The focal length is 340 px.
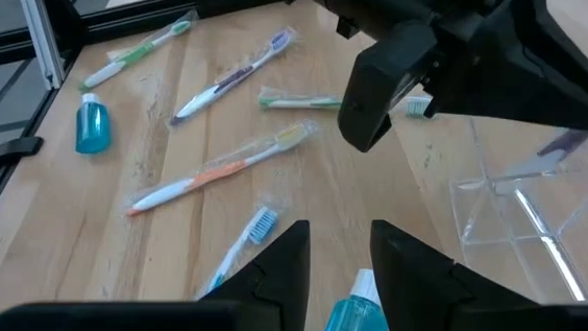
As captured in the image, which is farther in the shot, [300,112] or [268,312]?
[300,112]

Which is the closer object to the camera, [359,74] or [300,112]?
[359,74]

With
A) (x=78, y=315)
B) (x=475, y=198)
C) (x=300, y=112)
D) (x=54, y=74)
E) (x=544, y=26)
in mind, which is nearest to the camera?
(x=78, y=315)

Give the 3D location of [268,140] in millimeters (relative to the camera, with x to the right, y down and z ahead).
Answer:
(-25, -25, 334)

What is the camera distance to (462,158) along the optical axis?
0.923 ft

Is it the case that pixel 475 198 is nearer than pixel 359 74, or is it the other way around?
pixel 359 74

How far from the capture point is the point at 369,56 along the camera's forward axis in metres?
0.125

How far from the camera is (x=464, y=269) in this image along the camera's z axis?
0.225 feet

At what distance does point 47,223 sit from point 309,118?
274 mm

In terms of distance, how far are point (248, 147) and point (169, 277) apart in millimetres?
136

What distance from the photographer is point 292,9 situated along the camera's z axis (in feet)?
1.661

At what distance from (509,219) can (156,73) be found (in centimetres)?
44.1

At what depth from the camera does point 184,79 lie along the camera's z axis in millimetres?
441

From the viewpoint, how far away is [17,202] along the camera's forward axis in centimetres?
35.4

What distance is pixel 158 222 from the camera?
0.989ft

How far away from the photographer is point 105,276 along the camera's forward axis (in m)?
0.277

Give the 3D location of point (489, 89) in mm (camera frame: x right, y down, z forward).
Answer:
(97, -38, 163)

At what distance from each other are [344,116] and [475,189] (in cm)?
17.0

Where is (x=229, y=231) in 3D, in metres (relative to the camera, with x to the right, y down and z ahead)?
(-0.053, 0.055, 0.281)

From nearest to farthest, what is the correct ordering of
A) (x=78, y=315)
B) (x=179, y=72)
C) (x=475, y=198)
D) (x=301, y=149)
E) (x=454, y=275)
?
(x=78, y=315)
(x=454, y=275)
(x=475, y=198)
(x=301, y=149)
(x=179, y=72)

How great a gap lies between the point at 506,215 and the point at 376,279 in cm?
19.8

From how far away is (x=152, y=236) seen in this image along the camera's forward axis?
0.294 meters
